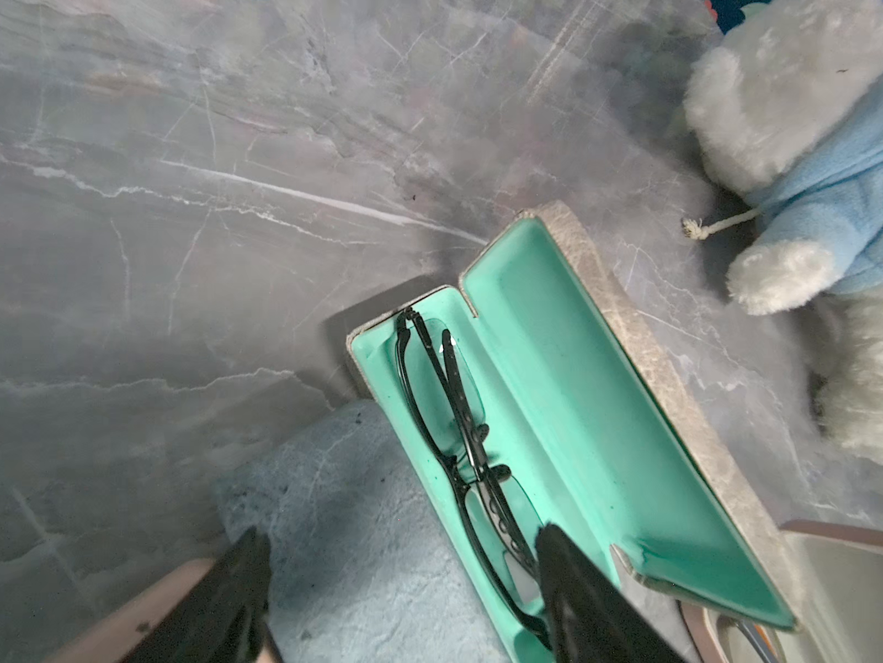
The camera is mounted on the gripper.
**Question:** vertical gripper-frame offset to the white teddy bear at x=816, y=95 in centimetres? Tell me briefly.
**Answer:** Target offset 11 cm up.

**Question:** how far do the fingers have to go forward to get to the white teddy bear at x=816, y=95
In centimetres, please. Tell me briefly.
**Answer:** Approximately 20 cm.

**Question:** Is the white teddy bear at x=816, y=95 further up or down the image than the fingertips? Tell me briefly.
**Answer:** In the image, the white teddy bear at x=816, y=95 appears further up.

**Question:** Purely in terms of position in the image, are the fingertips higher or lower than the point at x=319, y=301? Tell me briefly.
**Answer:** In the image, the fingertips appear lower than the point at x=319, y=301.

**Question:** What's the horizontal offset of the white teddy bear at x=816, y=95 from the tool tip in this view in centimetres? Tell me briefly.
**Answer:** Looks like 24 cm right.

